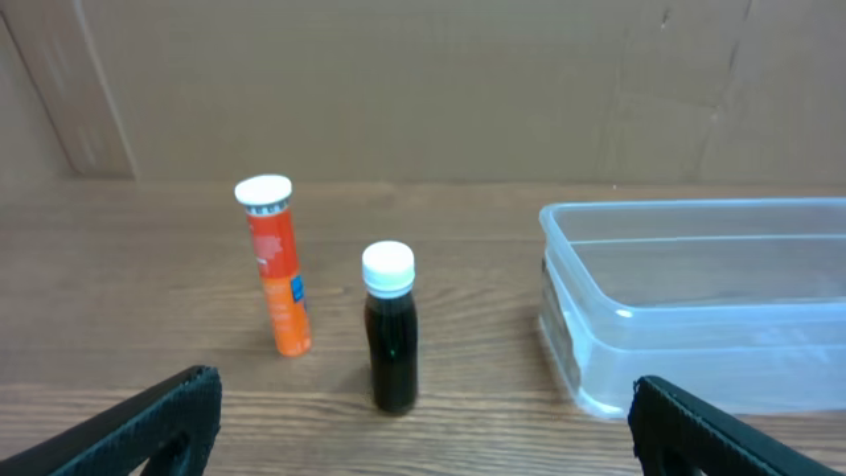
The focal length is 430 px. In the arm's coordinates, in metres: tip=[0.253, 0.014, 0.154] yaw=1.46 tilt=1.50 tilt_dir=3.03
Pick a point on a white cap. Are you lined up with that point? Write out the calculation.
White cap: pixel (389, 255)
Spot straight below the gripper: below the image
Offset right in the image ≈ -0.020 m
Offset up in the image ≈ 0.142 m
Image right, in the arm's axes = (cos(yaw), sin(yaw)) = (cos(1.46), sin(1.46)) = (0.111, 0.994)
Image up, in the arm's axes = (-sin(yaw), cos(yaw)) = (-0.994, 0.111)
Move = offset right × image right + offset up × image up = -0.020 × (0.111, 0.994) + 0.142 × (-0.994, 0.111) = (-0.143, -0.004) m
New position = tip + move = (0.253, 0.014) + (-0.143, -0.004) = (0.110, 0.010) m
Length of the move = √((-0.143)² + (-0.004)²) = 0.143 m
Lined up (within 0.02 m)? 0.143 ≥ 0.02, so no
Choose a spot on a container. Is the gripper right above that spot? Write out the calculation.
Container: pixel (694, 284)
Spot straight below the gripper: below the image
Offset right in the image ≈ 0.240 m
Offset up in the image ≈ 0.240 m
Image right, in the arm's axes = (cos(yaw), sin(yaw)) = (cos(1.46), sin(1.46)) = (0.111, 0.994)
Image up, in the arm's axes = (-sin(yaw), cos(yaw)) = (-0.994, 0.111)
Move = offset right × image right + offset up × image up = 0.240 × (0.111, 0.994) + 0.240 × (-0.994, 0.111) = (-0.212, 0.265) m
New position = tip + move = (0.253, 0.014) + (-0.212, 0.265) = (0.041, 0.279) m
Length of the move = √((-0.212)² + 0.265²) = 0.339 m
Lined up (within 0.02 m)? 0.339 ≥ 0.02, so no
